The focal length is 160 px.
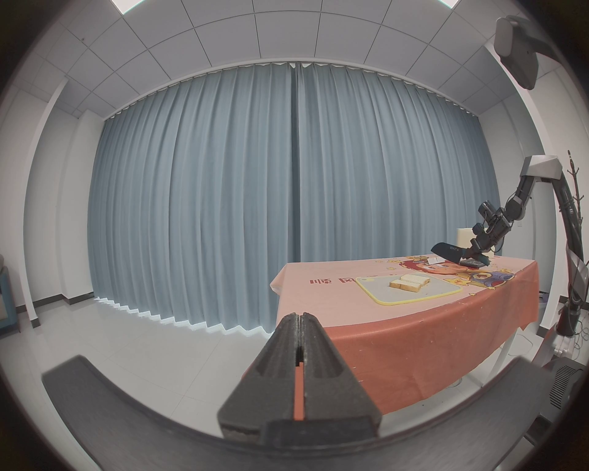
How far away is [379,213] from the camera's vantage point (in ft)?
4.276

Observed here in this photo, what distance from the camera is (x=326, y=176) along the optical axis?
1276mm

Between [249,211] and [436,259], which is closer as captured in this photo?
[436,259]

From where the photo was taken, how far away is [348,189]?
128.0 centimetres

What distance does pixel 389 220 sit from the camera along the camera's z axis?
1290mm

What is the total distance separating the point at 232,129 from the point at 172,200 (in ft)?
2.914

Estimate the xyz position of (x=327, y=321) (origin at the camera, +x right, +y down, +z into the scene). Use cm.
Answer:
(5.7, 15.2, 24.9)

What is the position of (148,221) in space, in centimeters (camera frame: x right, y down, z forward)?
(-145.3, -11.5, 125.5)

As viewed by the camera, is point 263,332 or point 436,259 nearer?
point 436,259

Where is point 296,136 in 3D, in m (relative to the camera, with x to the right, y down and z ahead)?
(0.024, -0.865, 1.297)

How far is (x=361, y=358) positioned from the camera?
19.4 centimetres

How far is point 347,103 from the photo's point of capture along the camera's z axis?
1312 millimetres

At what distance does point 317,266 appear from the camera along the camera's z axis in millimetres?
705

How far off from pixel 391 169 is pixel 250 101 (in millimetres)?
1512

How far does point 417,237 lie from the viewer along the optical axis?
1.309 meters

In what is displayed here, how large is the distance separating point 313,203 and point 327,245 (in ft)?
1.181

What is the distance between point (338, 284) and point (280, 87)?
1.883 metres

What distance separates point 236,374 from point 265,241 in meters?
0.991

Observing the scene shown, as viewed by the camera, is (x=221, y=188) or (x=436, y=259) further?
(x=221, y=188)

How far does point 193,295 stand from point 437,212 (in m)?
2.561

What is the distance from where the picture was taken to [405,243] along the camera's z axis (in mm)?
1298
